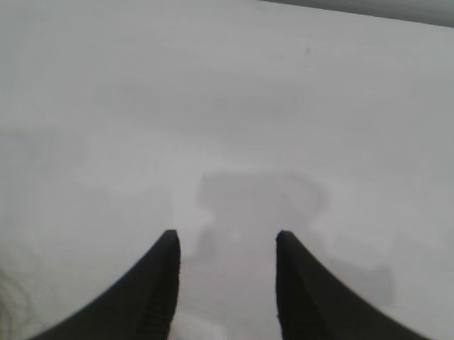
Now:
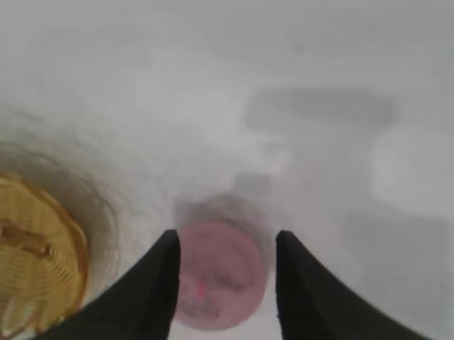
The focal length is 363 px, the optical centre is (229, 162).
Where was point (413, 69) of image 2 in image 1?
[297, 187]
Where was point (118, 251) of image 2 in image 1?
out of view
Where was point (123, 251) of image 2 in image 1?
out of view
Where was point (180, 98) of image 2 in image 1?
[97, 229]
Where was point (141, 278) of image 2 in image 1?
on the gripper
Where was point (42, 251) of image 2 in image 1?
out of view
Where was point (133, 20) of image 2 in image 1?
[51, 160]
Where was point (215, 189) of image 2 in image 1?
hidden
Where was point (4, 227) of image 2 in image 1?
out of view
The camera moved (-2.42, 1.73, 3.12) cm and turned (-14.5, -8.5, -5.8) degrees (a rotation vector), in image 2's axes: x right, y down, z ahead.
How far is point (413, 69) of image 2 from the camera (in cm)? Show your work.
Match in image 1: (297, 187)
Lens distortion: small
Corrected for the turn = (297, 187) rotated by (14.5, 8.5, 5.8) degrees = (358, 104)
Shift in x = 358 − 413 = -55 px
Pixels from centre = 358 − 229 = 129 px
Depth = (focal length × move right − pixels from centre × move ahead) / shift = (363 × (-2.42) − 129 × 3.12) / (-55) = (-878.46 − 402.48) / (-55) = -1280.94 / (-55) = 23.3 cm
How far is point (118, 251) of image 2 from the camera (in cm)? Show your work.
Match in image 1: out of view, so can't triangulate
Estimated depth ≈ 28.7 cm
